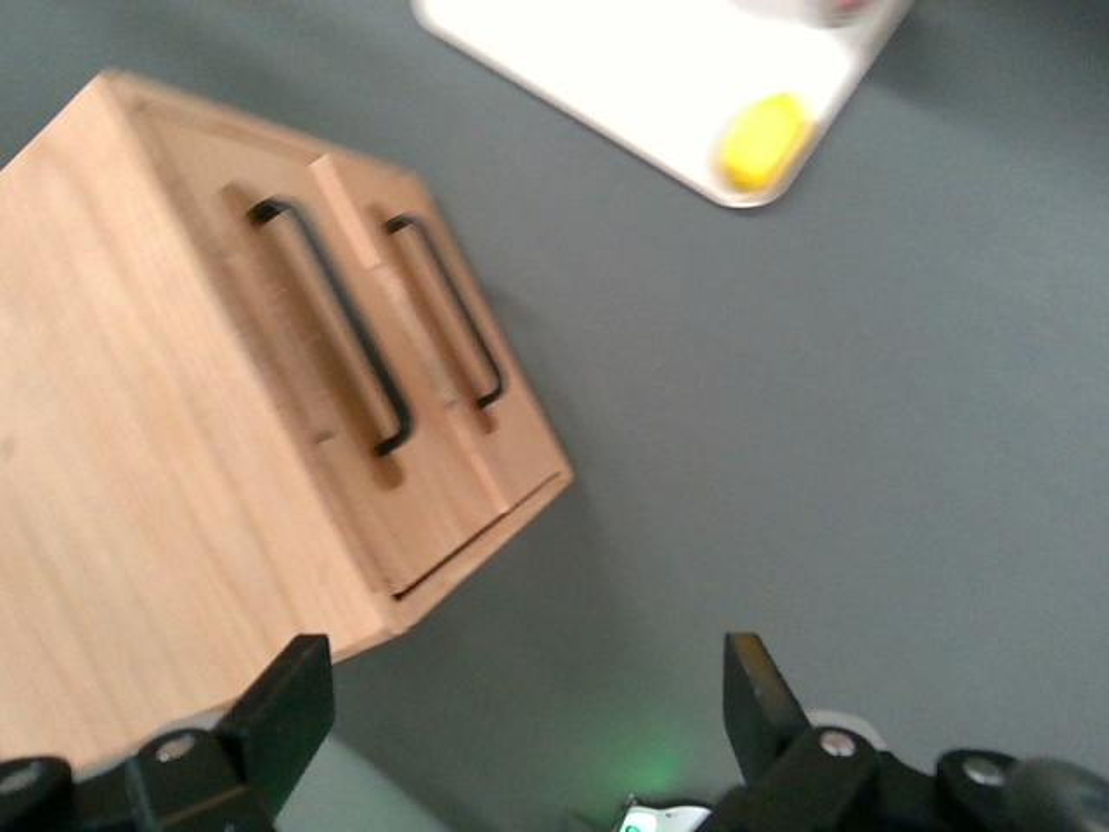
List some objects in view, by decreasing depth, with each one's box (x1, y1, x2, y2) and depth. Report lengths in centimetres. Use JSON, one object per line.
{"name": "white tray", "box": [412, 0, 911, 208], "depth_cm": 56.9}
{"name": "yellow block", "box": [719, 92, 811, 191], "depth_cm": 52.6}
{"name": "wooden drawer cabinet", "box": [0, 73, 572, 763], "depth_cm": 34.8}

